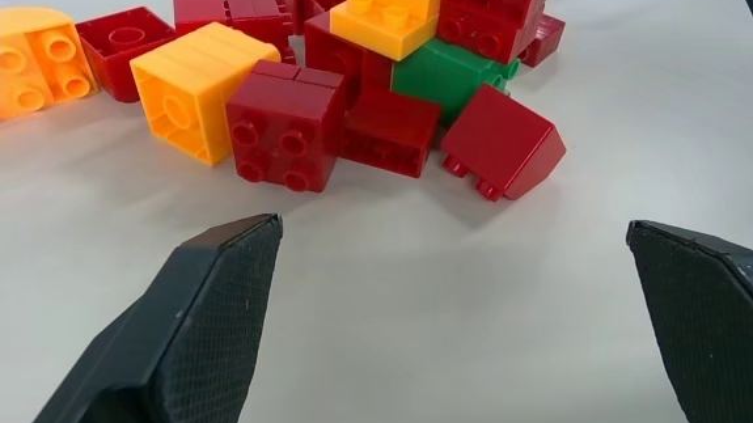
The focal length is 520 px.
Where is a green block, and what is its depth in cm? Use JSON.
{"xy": [444, 75], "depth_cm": 18.6}
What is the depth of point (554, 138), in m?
0.17
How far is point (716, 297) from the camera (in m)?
0.07
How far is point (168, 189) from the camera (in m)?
0.17
